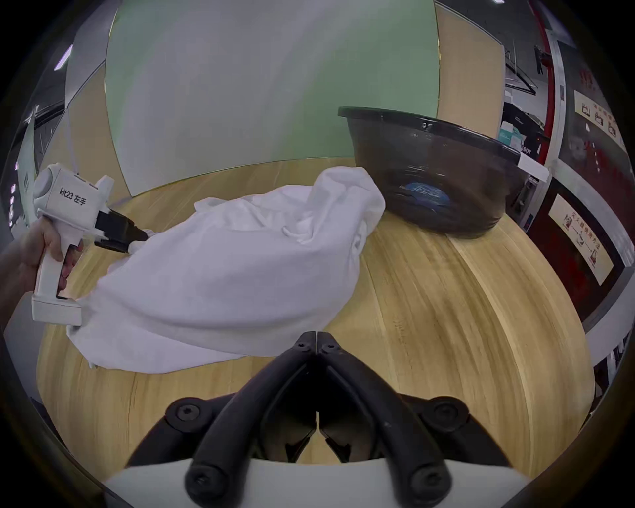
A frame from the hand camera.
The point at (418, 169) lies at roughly 18.6 centimeters from the camera.
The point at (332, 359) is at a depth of 7.5 centimeters.
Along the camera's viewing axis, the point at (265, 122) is 42.7 centimeters out.
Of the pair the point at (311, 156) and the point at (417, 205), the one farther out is the point at (311, 156).
